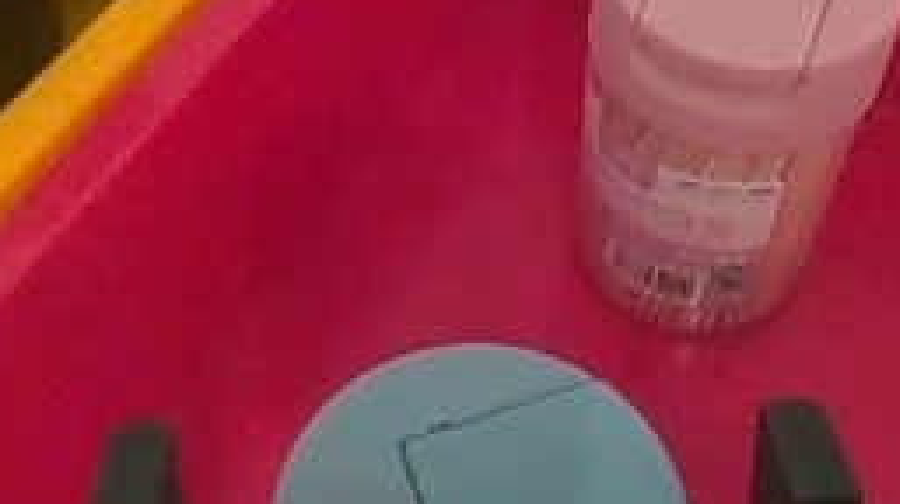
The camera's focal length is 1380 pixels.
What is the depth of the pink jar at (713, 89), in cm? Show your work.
Actual span ≈ 4.4 cm
Edge pixels: (590, 49), (849, 135)
Span in the image = √((849 − 590)² + (135 − 49)²) = 273 px
Depth = focal length × actual span / span in the image = 1380 × 4.4 / 273 = 22.2 cm
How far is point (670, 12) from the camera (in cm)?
21.2
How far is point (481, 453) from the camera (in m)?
0.163
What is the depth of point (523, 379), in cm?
17.0
